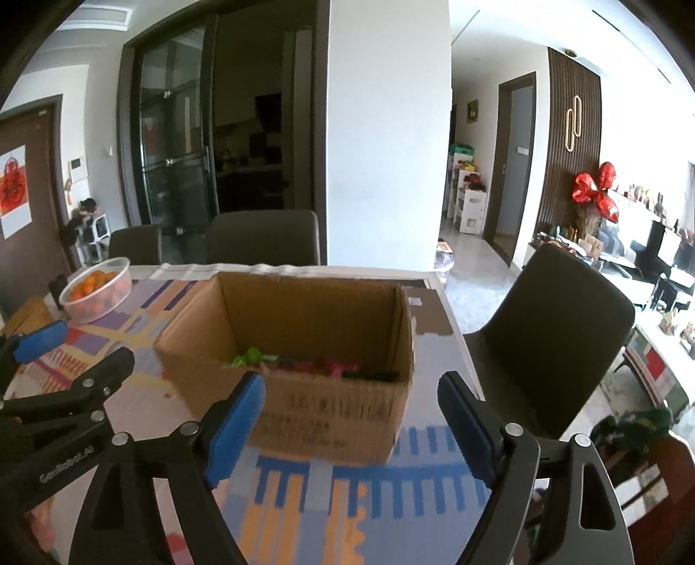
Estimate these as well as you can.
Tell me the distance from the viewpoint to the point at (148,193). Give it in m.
1.422 m
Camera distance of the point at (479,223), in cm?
316.9 cm
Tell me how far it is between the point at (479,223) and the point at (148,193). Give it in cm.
363.5 cm
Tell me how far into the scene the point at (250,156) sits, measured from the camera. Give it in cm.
212.1 cm
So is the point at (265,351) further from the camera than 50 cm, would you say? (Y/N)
N
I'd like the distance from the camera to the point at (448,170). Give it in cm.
351.0 cm
